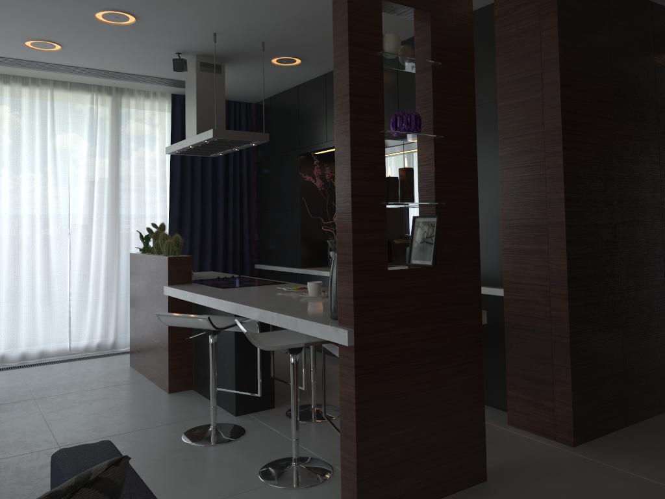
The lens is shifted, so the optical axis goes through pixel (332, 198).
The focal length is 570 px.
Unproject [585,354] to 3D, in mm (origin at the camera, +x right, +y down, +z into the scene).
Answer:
(1346, 831, 3053)

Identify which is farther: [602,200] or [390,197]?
[602,200]

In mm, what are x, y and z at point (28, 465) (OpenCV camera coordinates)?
(-1512, 1328, 2851)

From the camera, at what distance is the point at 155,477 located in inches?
106

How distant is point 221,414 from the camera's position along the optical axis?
359 cm

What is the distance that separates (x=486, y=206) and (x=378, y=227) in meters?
1.53

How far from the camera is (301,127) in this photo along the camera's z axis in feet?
18.2

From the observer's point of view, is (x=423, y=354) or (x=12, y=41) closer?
(x=423, y=354)

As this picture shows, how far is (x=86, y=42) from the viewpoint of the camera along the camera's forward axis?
425 cm

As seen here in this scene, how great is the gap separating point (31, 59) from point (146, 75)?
3.06ft

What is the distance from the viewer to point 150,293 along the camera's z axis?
14.5ft

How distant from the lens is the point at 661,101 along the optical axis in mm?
3641

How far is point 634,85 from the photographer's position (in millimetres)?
3466

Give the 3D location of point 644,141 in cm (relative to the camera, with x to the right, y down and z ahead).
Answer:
(190, -34, 350)

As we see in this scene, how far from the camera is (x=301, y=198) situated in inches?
219

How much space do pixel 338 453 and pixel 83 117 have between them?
13.4 feet

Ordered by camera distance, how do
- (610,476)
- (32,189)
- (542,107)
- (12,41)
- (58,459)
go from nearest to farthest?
(58,459) → (610,476) → (542,107) → (12,41) → (32,189)

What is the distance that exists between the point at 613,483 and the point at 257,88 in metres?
4.46

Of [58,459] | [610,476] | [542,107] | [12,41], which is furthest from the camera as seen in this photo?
[12,41]

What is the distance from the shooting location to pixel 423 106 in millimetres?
2569

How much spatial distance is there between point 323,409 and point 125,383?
6.91 ft

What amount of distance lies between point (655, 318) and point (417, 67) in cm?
224

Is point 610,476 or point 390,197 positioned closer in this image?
point 390,197
